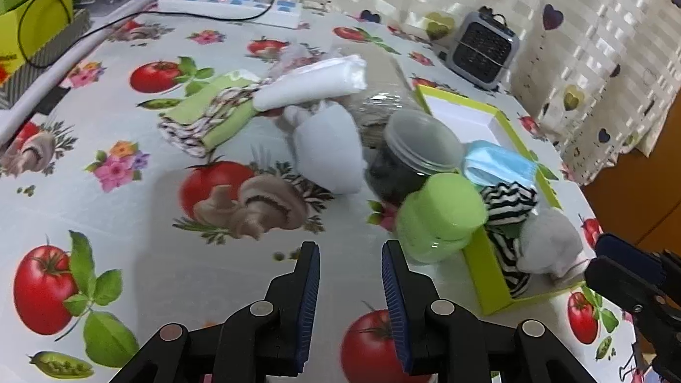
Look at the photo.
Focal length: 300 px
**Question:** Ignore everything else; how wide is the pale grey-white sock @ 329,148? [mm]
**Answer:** 53 millimetres

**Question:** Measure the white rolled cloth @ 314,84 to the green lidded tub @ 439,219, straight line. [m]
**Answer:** 0.140 metres

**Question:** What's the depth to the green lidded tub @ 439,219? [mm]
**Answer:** 192 millimetres

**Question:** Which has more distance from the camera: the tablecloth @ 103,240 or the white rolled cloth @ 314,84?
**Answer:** The white rolled cloth

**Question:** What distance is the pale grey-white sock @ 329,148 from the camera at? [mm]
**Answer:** 232 millimetres

